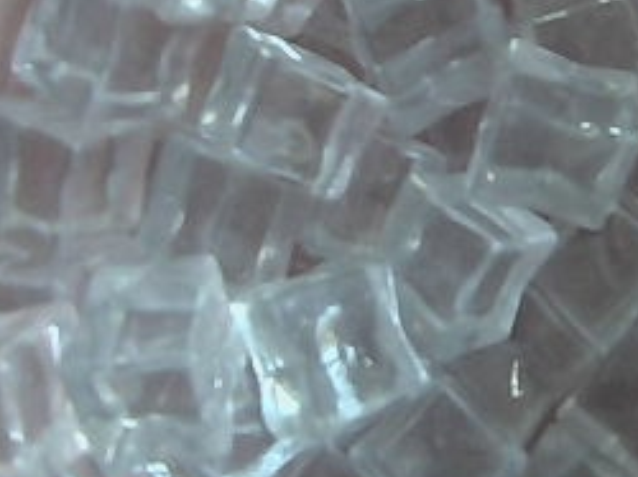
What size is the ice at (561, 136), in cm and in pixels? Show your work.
Real size ≈ 2.7 cm
Edges: (486, 113), (637, 160)
Size in pixels = √((637 - 486)² + (160 - 113)²) = 158 px
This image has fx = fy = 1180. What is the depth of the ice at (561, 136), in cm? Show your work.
Depth = focal length × real size / size in pixels = 1180 × 2.7 / 158 = 20.2 cm
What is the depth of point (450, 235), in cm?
19.5
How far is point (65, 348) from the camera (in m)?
0.175
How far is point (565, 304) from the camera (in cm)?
20.9
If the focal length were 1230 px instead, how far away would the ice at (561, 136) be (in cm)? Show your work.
Depth = focal length × real size / size in pixels = 1230 × 2.7 / 158 = 21.0 cm
